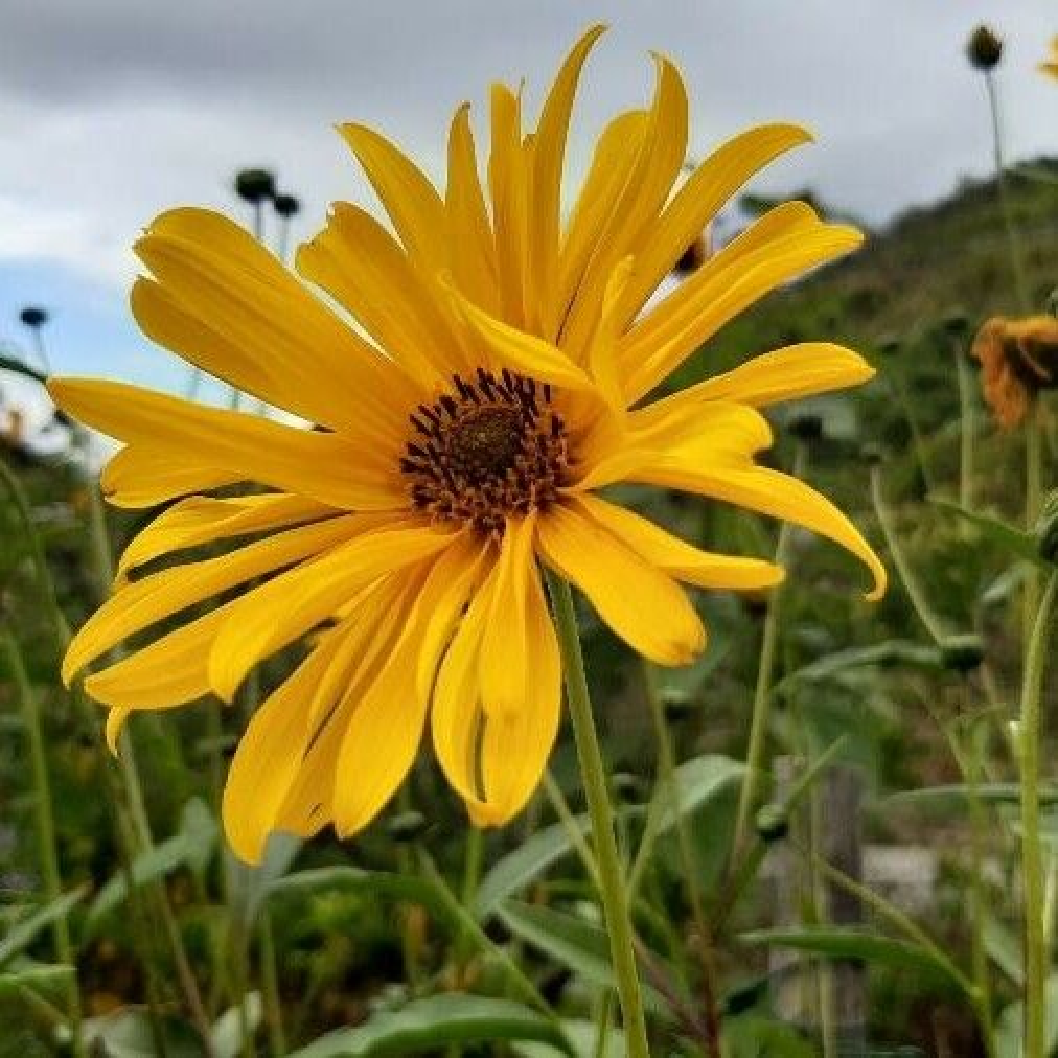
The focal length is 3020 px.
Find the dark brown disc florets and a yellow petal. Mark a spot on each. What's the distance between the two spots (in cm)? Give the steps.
Dark brown disc florets: pixel (486, 450), depth ≈ 28.0 cm
Yellow petal: pixel (237, 442), depth ≈ 27.4 cm
Offset across the image ≈ 2.2 cm
Depth offset = 28.0 - 27.4 = 0.6 cm
Straight-line distance = √(offset across the image² + depth offset²) = √(2.2² + 0.6²) = 2.3 cm
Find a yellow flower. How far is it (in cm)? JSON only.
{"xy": [448, 454], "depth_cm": 27.7}
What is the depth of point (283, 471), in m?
0.275
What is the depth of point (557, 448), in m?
0.278
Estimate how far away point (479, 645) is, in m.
0.256
